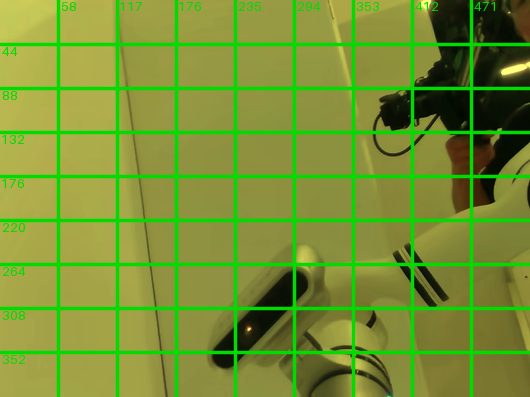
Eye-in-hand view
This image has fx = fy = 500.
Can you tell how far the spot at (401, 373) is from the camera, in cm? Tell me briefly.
Depth: 70.6 centimetres.
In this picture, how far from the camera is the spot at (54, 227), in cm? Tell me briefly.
It's roughly 64.5 centimetres from the lens.
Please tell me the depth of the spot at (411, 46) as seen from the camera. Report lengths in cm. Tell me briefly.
Approximately 183.7 centimetres.
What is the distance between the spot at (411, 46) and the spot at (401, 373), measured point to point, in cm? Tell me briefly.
142.8 centimetres
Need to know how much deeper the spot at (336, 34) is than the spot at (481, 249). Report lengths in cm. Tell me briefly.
About 41.2 centimetres further away.
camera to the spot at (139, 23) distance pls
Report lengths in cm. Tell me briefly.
The camera is 101.8 centimetres from the spot at (139, 23).
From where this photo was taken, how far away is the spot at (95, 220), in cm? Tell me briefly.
Looks like 74.7 centimetres.
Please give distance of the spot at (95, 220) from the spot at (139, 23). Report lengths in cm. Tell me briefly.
I get 47.0 centimetres.
